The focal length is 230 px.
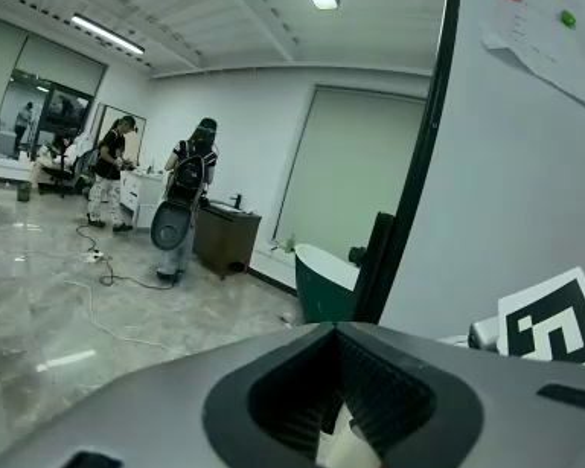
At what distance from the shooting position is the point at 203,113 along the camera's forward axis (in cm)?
347.9

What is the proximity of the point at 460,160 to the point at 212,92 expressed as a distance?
165.21 inches

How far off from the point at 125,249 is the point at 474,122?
3350 mm

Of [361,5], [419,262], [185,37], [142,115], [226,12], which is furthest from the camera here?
[142,115]

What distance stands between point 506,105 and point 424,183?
14.9 centimetres

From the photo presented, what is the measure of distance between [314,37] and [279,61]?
0.68 m

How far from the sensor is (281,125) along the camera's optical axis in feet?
9.43

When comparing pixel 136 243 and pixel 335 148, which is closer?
pixel 335 148

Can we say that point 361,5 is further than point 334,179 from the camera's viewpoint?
No

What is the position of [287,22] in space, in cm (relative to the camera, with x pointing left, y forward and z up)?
(15.4, 199.0, 234.7)

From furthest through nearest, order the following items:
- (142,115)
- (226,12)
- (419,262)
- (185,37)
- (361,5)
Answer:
(142,115)
(185,37)
(226,12)
(361,5)
(419,262)

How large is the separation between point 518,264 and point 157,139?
202.15 inches

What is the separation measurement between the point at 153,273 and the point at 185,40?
3.43 metres

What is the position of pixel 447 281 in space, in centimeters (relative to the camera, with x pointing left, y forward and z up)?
(-17.4, 22.6, -5.8)

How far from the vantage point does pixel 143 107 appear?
4.21 meters

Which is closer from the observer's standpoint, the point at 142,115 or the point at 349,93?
the point at 349,93

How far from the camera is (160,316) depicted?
5.801 feet

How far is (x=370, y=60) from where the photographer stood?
214.4 cm

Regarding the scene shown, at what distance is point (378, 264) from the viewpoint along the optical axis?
246mm

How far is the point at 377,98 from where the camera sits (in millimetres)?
2344

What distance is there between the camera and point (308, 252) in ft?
7.29

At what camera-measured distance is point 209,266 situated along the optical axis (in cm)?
290.0

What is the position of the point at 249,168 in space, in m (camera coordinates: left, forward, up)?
(0.612, 3.110, 0.893)
